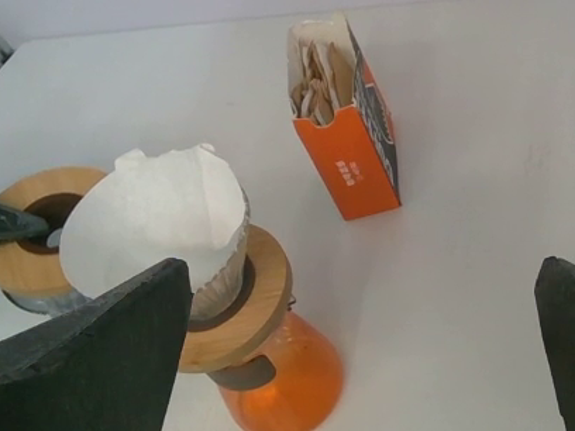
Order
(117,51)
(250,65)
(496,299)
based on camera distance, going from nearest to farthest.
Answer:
(496,299), (250,65), (117,51)

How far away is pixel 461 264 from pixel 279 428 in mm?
191

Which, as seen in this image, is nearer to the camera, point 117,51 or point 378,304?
point 378,304

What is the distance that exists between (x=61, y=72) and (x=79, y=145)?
19.6cm

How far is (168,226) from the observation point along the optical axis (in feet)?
1.11

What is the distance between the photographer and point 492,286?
463mm

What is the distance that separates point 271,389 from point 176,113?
0.44m

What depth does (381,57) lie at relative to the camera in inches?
27.39

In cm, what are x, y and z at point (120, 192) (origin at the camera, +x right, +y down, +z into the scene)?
(-9.1, -1.3, 35.0)

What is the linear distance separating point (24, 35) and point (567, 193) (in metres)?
0.88

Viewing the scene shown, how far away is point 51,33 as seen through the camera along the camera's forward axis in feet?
3.26

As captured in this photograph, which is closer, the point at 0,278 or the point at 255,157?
the point at 0,278

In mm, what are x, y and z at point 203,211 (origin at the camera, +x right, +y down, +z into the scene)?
(-43, -2, 330)

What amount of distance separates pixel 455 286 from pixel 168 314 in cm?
37.7

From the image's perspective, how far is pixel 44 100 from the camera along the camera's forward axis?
0.88m

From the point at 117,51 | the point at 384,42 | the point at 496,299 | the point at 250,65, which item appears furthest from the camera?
the point at 117,51

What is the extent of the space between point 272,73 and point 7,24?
51.2 cm

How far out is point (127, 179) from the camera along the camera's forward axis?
0.35 metres

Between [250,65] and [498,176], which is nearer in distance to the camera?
[498,176]

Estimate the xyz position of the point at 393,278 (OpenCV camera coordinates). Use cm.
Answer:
(8.9, 5.2, 50.1)

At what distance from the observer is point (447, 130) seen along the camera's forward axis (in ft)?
1.92

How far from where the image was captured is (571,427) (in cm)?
11.8

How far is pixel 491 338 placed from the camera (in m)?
0.44
